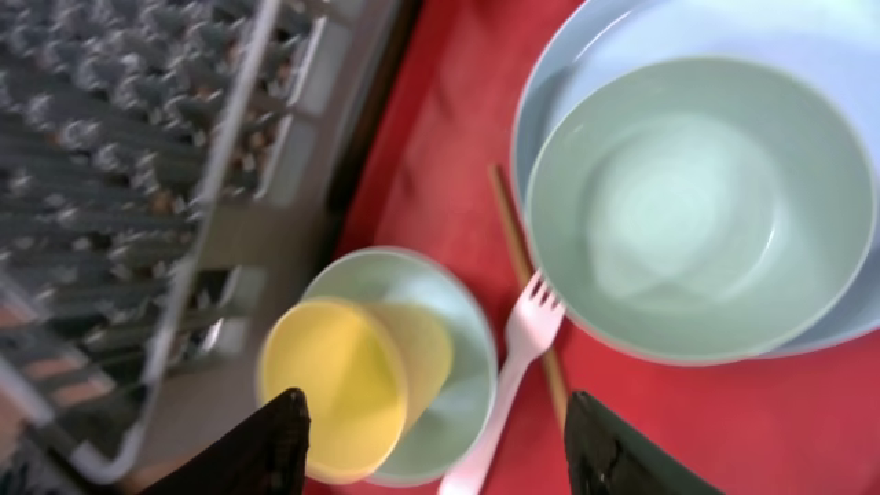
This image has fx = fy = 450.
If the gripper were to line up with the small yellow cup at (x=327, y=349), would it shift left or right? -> Left.
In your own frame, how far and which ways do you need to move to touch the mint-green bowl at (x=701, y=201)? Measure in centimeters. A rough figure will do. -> Right by 13 cm, up by 0 cm, forward by 13 cm.
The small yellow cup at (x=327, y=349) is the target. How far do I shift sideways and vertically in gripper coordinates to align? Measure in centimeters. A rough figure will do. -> Left by 5 cm, down by 5 cm.
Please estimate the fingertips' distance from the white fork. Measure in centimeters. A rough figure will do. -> 15 cm.
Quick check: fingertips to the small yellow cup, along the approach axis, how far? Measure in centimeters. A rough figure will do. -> 9 cm.
